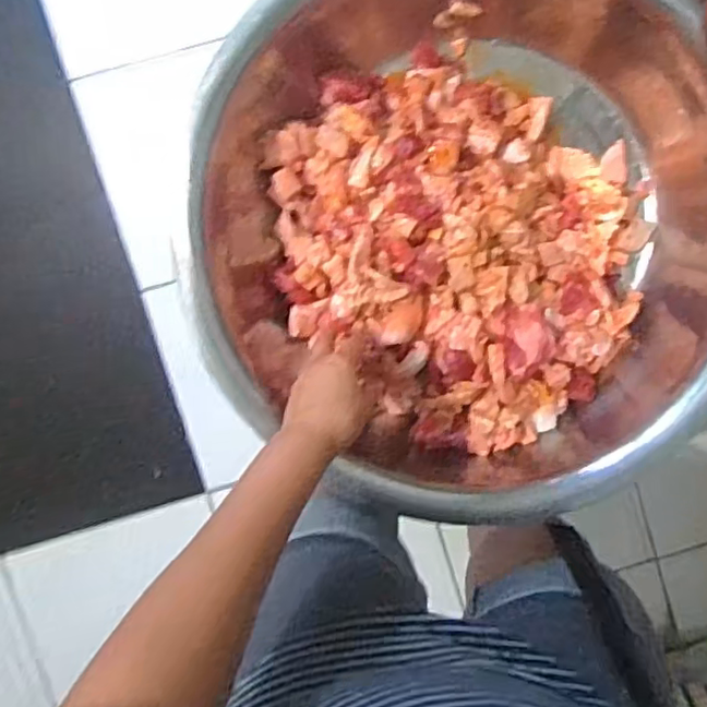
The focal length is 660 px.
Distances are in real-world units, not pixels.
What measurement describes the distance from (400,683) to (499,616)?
18.8 centimetres

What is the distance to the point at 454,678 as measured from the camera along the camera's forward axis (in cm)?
55.2

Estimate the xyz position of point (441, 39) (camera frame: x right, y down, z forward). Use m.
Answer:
(0.104, -0.380, 0.743)

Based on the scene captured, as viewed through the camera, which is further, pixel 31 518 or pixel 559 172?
pixel 31 518

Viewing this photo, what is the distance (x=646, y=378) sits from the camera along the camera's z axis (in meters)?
0.77

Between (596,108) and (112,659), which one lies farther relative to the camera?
(596,108)

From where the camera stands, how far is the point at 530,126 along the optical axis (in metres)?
0.73

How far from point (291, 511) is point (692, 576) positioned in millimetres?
1155

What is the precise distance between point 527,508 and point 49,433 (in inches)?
53.09

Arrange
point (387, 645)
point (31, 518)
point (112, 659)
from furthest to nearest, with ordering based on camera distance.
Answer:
point (31, 518) > point (387, 645) > point (112, 659)

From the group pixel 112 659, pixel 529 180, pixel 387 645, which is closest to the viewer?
pixel 112 659

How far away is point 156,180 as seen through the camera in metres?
1.30

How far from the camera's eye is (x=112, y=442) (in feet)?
5.83

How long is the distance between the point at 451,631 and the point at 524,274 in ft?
1.13

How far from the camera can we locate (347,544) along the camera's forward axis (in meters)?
0.69

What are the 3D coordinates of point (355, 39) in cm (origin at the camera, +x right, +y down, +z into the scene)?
(0.1, -38.6, 76.7)

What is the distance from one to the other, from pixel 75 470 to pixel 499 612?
1337 mm

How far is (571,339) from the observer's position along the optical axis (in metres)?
0.72

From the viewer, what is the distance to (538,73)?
0.74 m

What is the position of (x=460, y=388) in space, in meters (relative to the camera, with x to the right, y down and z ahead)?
(0.119, 0.035, 0.720)

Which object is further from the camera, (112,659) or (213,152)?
(213,152)

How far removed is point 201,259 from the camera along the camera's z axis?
688 mm

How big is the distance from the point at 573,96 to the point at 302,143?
1.079 feet
